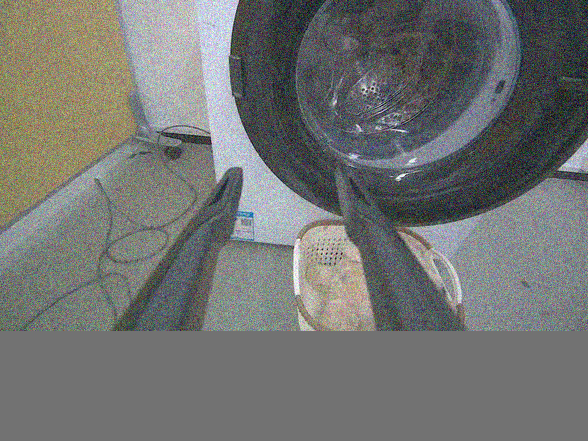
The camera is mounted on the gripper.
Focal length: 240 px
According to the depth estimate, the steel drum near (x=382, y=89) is 439mm from the camera.
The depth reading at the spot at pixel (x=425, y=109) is 446mm.
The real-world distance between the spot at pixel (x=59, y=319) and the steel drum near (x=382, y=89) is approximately 829mm.
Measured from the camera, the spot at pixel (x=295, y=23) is 342mm away.
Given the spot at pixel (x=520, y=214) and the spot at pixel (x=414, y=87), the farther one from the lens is the spot at pixel (x=520, y=214).
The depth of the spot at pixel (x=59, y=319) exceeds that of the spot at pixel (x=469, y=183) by 65mm.
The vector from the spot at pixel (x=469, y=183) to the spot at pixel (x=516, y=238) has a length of 557mm.
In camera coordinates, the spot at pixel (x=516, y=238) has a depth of 742mm.
